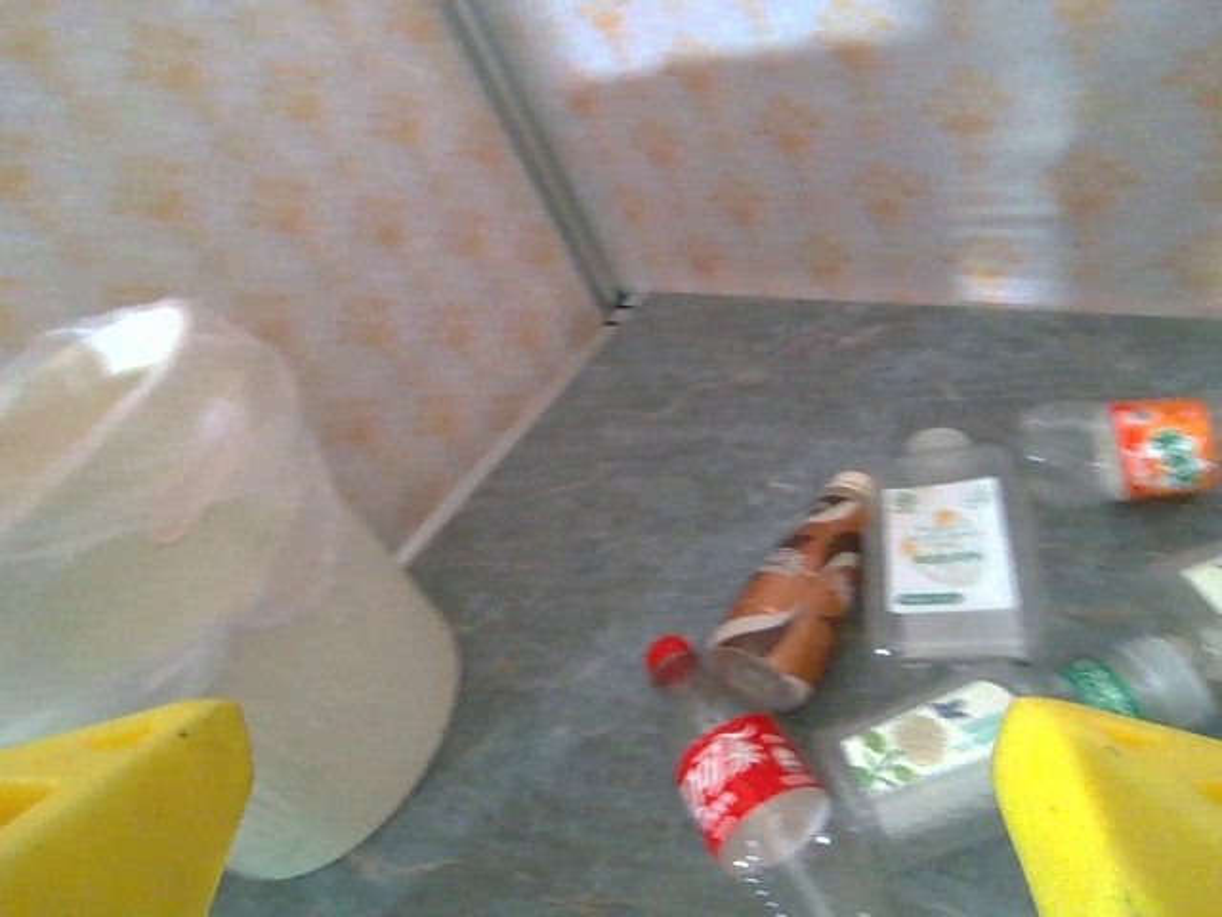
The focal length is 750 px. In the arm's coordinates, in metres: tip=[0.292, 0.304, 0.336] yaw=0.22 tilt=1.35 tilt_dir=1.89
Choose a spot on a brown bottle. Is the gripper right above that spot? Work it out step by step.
Brown bottle: pixel (795, 602)
Going straight down, the gripper lands: below the image
Gap right in the image ~ -0.009 m
Gap up in the image ~ 0.211 m
Image right, in the arm's axes = (cos(yaw), sin(yaw)) = (cos(0.22), sin(0.22)) = (0.976, 0.218)
Image up, in the arm's axes = (-sin(yaw), cos(yaw)) = (-0.218, 0.976)
Move = gap right * image right + gap up * image up = -0.009 * (0.976, 0.218) + 0.211 * (-0.218, 0.976) = (-0.055, 0.204) m
Target = tip + move = (0.292, 0.304) + (-0.055, 0.204) = (0.237, 0.508) m
Distance to move = sqrt((-0.055)**2 + 0.204**2) = 0.211 m
Lined up (within 0.02 m)? 0.211 >= 0.02, so no
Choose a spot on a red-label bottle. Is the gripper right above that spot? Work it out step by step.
Red-label bottle: pixel (745, 784)
Going straight down, the gripper lands: below the image
Gap right in the image ~ -0.050 m
Gap up in the image ~ 0.117 m
Image right, in the arm's axes = (cos(yaw), sin(yaw)) = (cos(0.22), sin(0.22)) = (0.976, 0.218)
Image up, in the arm's axes = (-sin(yaw), cos(yaw)) = (-0.218, 0.976)
Move = gap right * image right + gap up * image up = -0.050 * (0.976, 0.218) + 0.117 * (-0.218, 0.976) = (-0.074, 0.103) m
Target = tip + move = (0.292, 0.304) + (-0.074, 0.103) = (0.218, 0.407) m
Distance to move = sqrt((-0.074)**2 + 0.103**2) = 0.127 m
Lined up (within 0.02 m)? 0.127 >= 0.02, so no
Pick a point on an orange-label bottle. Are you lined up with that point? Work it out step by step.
Orange-label bottle: pixel (1127, 449)
Going straight down, the gripper lands: below the image
Gap right in the image ~ 0.180 m
Gap up in the image ~ 0.256 m
Image right, in the arm's axes = (cos(yaw), sin(yaw)) = (cos(0.22), sin(0.22)) = (0.976, 0.218)
Image up, in the arm's axes = (-sin(yaw), cos(yaw)) = (-0.218, 0.976)
Move = gap right * image right + gap up * image up = 0.180 * (0.976, 0.218) + 0.256 * (-0.218, 0.976) = (0.120, 0.289) m
Target = tip + move = (0.292, 0.304) + (0.120, 0.289) = (0.412, 0.593) m
Distance to move = sqrt(0.120**2 + 0.289**2) = 0.313 m
Lined up (within 0.02 m)? 0.313 >= 0.02, so no
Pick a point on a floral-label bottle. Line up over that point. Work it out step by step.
Floral-label bottle: pixel (917, 746)
Going straight down, the gripper lands: below the image
Gap right in the image ~ 0.029 m
Gap up in the image ~ 0.119 m
Image right, in the arm's axes = (cos(yaw), sin(yaw)) = (cos(0.22), sin(0.22)) = (0.976, 0.218)
Image up, in the arm's axes = (-sin(yaw), cos(yaw)) = (-0.218, 0.976)
Move = gap right * image right + gap up * image up = 0.029 * (0.976, 0.218) + 0.119 * (-0.218, 0.976) = (0.002, 0.122) m
Target = tip + move = (0.292, 0.304) + (0.002, 0.122) = (0.294, 0.426) m
Distance to move = sqrt(0.002**2 + 0.122**2) = 0.122 m
Already lined up (within 0.02 m)? 0.122 >= 0.02, so no
